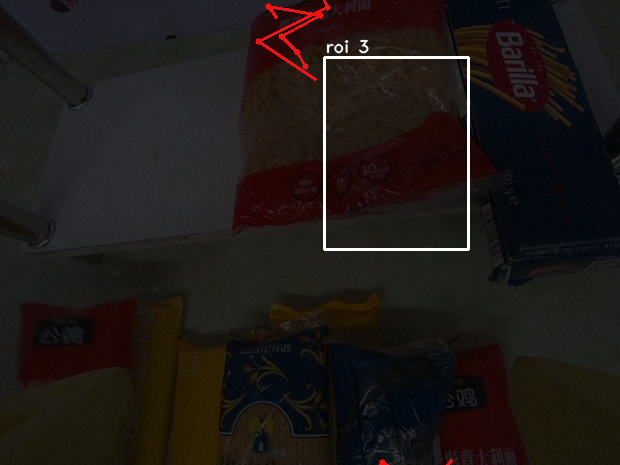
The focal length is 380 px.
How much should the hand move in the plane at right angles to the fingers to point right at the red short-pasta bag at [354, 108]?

Needs 2.8 centimetres to the right and 4.0 centimetres up to point at the red short-pasta bag at [354, 108].

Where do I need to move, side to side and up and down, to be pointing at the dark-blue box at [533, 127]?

Shift 13.3 centimetres to the right and 3.5 centimetres up.

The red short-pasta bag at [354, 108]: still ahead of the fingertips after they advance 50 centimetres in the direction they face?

No.

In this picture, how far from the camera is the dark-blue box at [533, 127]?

Around 22.9 centimetres.

